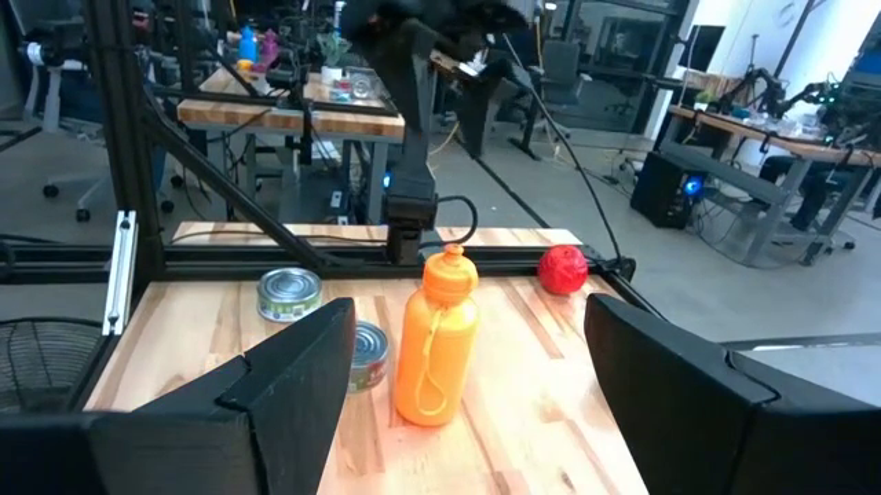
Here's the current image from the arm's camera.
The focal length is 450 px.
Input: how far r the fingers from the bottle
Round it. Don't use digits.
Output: Thirty centimetres.
